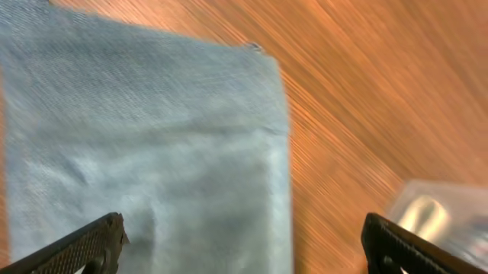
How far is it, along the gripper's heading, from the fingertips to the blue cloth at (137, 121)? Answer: 9.9 cm.
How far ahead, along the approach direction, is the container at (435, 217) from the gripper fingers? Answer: Still 10.5 cm.
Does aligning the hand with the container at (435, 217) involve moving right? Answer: Yes.
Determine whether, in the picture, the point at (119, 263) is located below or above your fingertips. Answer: In the picture, the point at (119, 263) is below the fingertips.
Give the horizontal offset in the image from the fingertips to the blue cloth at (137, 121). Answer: 7.9 cm to the left, more or less.
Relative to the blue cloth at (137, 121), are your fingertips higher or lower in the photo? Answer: The fingertips are lower in the photo.
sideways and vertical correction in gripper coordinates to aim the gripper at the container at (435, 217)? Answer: It's 18.1 cm to the right and 9.8 cm down in the gripper's frame.
